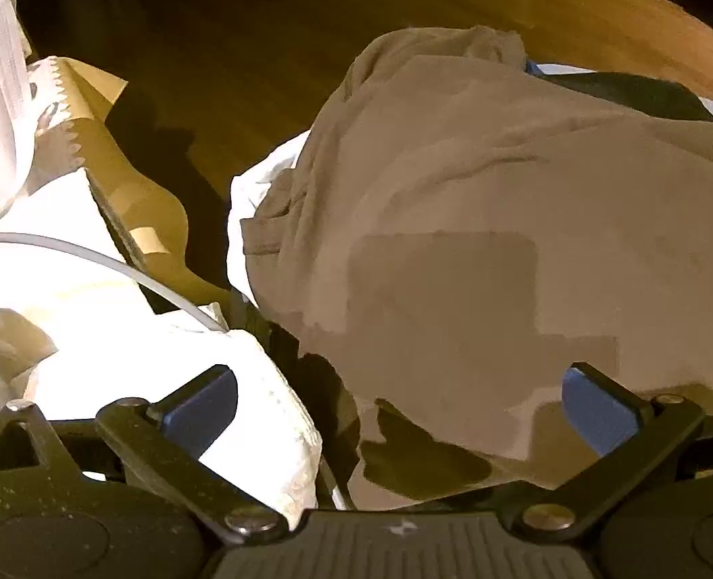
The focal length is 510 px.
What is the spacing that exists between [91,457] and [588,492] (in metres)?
0.088

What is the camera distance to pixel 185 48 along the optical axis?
4.841 ft

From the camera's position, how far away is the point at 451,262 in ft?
0.901

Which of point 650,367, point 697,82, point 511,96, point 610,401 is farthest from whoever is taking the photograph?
point 697,82

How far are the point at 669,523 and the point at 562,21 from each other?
1.660m

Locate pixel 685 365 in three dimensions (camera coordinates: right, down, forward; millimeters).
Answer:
(168, 42, 222)

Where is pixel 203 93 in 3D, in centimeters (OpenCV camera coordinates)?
(-44.7, -54.8, 133.2)

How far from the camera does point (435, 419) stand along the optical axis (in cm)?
26.9

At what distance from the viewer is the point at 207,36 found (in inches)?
59.06

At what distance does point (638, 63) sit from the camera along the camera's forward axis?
120.5 centimetres

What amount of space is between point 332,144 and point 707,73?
1418 millimetres

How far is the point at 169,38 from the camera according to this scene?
1528mm

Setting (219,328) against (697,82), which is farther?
(697,82)

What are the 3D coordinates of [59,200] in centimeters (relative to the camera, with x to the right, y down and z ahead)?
(-18.7, -5.1, 27.7)

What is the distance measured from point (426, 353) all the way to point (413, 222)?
75 mm

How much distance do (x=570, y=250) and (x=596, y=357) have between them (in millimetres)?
58

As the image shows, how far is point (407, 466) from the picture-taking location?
27.7 cm

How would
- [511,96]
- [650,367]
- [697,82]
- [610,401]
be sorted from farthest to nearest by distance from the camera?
[697,82], [511,96], [650,367], [610,401]

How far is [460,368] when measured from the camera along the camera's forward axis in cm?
26.4

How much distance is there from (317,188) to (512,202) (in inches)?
6.63

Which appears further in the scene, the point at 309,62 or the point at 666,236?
the point at 309,62

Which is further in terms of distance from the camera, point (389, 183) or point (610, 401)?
point (389, 183)

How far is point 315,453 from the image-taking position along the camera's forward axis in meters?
0.250
